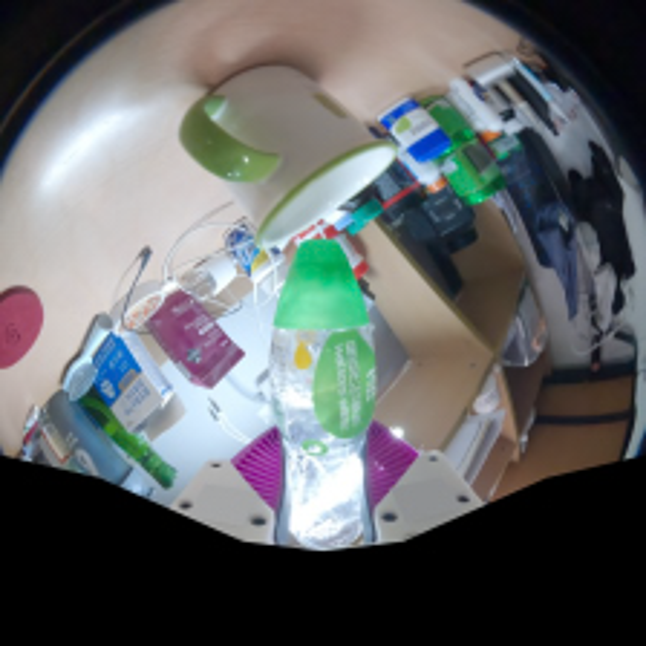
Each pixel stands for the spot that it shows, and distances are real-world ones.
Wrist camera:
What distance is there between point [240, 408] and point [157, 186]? 0.550 meters
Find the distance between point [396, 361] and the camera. 0.766 meters
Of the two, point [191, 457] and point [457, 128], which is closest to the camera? Point [457, 128]
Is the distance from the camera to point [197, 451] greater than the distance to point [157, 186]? Yes
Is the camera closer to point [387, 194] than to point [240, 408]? Yes
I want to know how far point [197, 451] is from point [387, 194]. 0.699 meters
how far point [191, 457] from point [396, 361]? 0.657 meters
